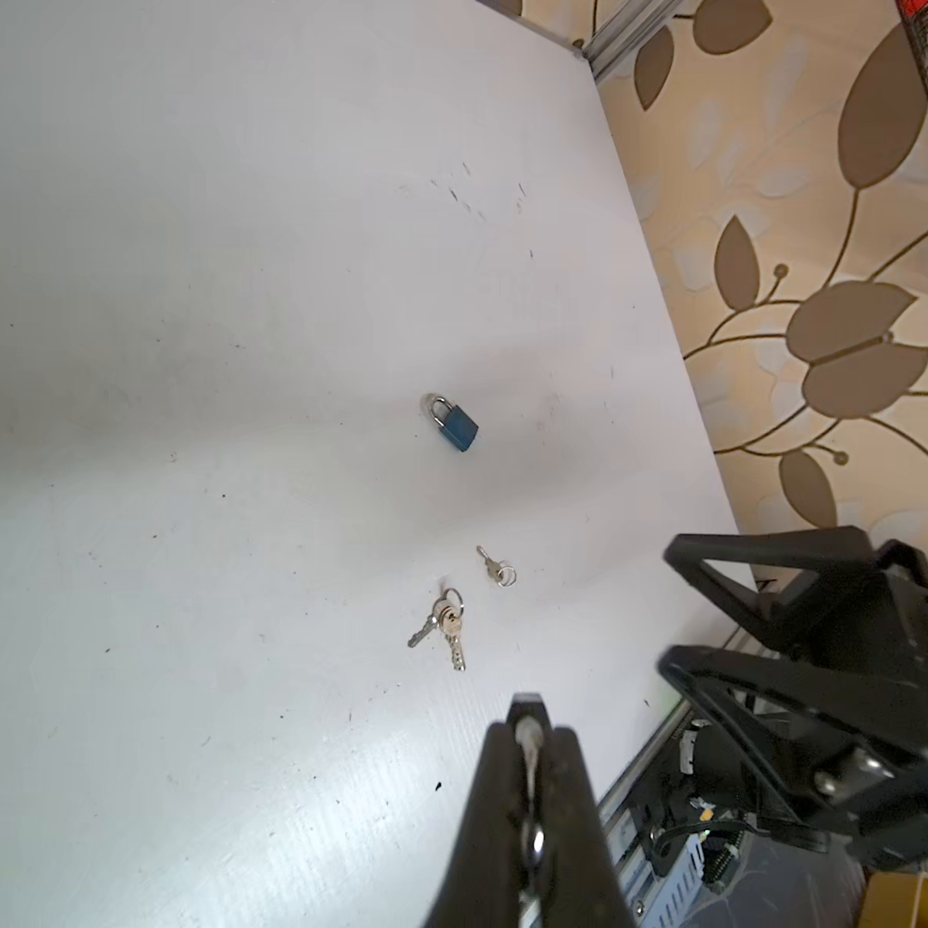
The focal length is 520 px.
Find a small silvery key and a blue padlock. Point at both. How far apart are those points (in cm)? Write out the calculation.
Small silvery key: pixel (498, 568), depth ≈ 39.4 cm
Blue padlock: pixel (456, 427), depth ≈ 38.7 cm
Gap in the image plane ≈ 10.5 cm
Depth gap = 39.4 − 38.7 = 0.7 cm
Distance = √(gap in the image plane² + depth gap²) = √(10.5² + 0.7²) = 10.5 cm
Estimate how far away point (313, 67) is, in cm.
38.0
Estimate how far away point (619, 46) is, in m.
0.69
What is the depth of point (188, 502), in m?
0.27
